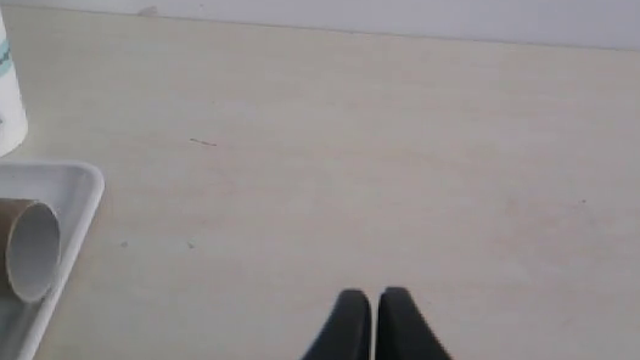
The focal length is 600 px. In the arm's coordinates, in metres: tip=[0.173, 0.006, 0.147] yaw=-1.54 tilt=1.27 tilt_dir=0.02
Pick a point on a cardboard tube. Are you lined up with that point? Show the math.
Cardboard tube: at (26, 228)
Where the gripper would land, going straight down: below the picture
Gap right in the picture ≈ -0.168 m
Gap up in the picture ≈ 0.147 m
Picture right, in the arm's axes = (cos(yaw), sin(yaw)) = (cos(-1.54), sin(-1.54)) = (0.031, -1.000)
Picture up, in the arm's axes = (-sin(yaw), cos(yaw)) = (1.000, 0.031)
Move = gap right * picture right + gap up * picture up = -0.168 * (0.031, -1.000) + 0.147 * (1.000, 0.031) = (0.142, 0.173) m
New position = tip + move = (0.173, 0.006) + (0.142, 0.173) = (0.315, 0.179) m
Length of the move = sqrt(0.142^2 + 0.173^2) = 0.224 m
Lined up (within 0.02 m)? 0.224 >= 0.02, so no
